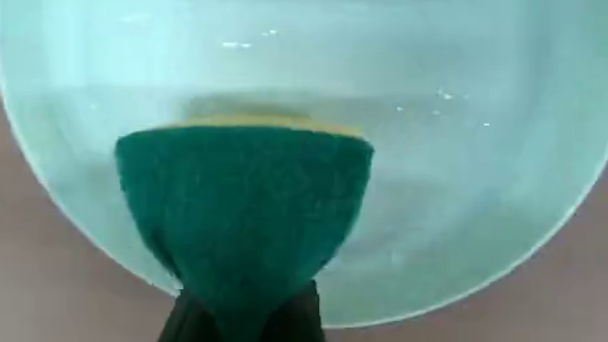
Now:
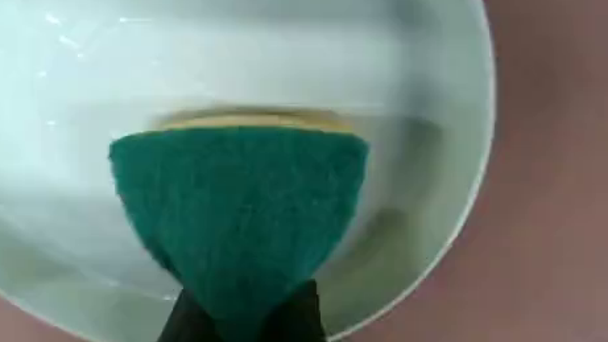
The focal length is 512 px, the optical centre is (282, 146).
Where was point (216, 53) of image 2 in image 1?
[355, 36]
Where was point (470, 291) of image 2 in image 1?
[577, 249]
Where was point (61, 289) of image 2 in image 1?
hidden
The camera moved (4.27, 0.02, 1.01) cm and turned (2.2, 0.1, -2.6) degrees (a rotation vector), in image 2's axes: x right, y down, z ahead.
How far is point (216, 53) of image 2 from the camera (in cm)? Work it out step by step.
Match in image 1: (355, 36)
Lens distortion: small
Corrected for the turn = (355, 36) rotated by (-2.2, -0.1, 2.6) degrees = (358, 60)
Parallax in x = 358 - 216 = 142 px
Pixels from centre = 358 - 282 = 76 px
Depth = (focal length × move right - pixels from centre × move ahead) / parallax = (512 × 4.27 - 76 × 1.01) / 142 = (2186.24 - 76.76) / 142 = 2109.48 / 142 = 14.9 cm
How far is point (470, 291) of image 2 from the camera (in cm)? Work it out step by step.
Match in image 1: (577, 249)
Lens distortion: small
Corrected for the turn = (577, 249) rotated by (-2.2, -0.1, 2.6) degrees = (573, 283)
Parallax in x = 573 - 470 = 103 px
Pixels from centre = 573 - 282 = 291 px
Depth = (focal length × move right - pixels from centre × move ahead) / parallax = (512 × 4.27 - 291 × 1.01) / 103 = (2186.24 - 293.91) / 103 = 1892.33 / 103 = 18.4 cm
